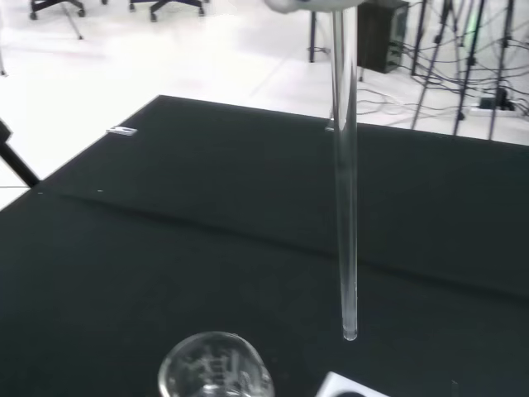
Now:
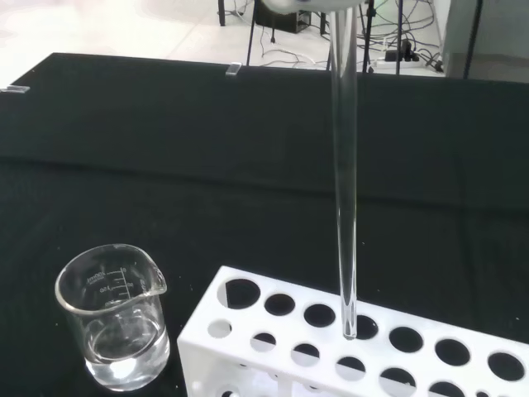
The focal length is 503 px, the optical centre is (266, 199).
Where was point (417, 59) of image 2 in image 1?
[512, 108]
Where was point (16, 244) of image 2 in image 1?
[115, 299]
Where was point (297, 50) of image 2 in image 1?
[385, 91]
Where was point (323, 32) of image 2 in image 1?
[414, 74]
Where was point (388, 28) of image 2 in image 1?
[483, 73]
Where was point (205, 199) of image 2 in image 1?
[302, 270]
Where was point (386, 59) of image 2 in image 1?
[480, 106]
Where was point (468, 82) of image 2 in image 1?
out of view
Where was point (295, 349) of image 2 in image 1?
out of view
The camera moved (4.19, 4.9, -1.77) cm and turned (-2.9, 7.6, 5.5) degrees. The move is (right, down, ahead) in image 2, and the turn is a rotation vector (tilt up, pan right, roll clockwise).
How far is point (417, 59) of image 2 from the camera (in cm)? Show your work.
Same point in image 1: (512, 108)
Lens distortion: small
With the camera's turn undone = (512, 108) rotated by (2.9, -7.6, -5.5) degrees = (426, 68)
Shift in x = 426 - 417 = 9 px, too small to triangulate
Depth: about 259.5 cm
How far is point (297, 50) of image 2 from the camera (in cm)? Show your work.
Same point in image 1: (385, 91)
Lens distortion: small
With the camera's turn undone = (385, 91) rotated by (2.9, -7.6, -5.5) degrees = (306, 59)
Shift in x = 306 - 297 = 9 px, too small to triangulate
Depth: about 272.5 cm
